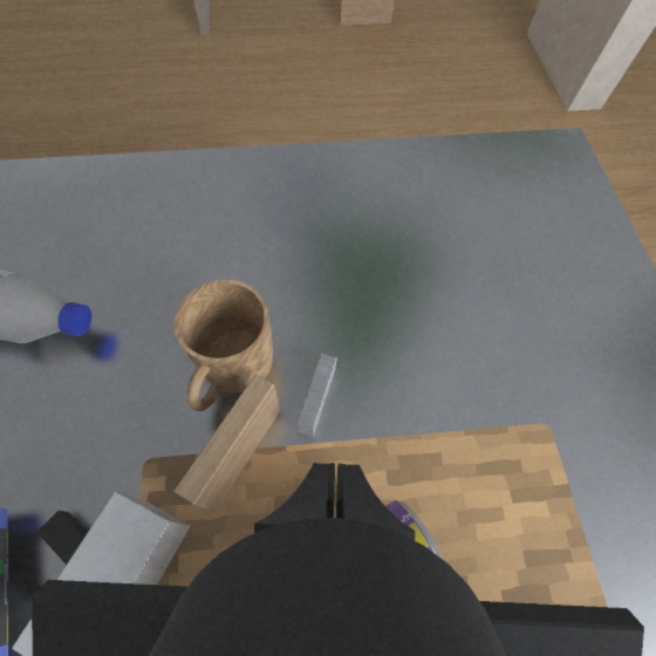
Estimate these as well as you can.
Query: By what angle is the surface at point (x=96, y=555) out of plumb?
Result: ~90 deg
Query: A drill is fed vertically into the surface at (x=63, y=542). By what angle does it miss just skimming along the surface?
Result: ~90 deg
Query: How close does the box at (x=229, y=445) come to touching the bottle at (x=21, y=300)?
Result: ~6.9 inches
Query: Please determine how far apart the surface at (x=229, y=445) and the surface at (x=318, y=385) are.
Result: ~4.0 inches
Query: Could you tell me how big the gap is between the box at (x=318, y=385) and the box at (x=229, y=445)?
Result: ~0.9 inches
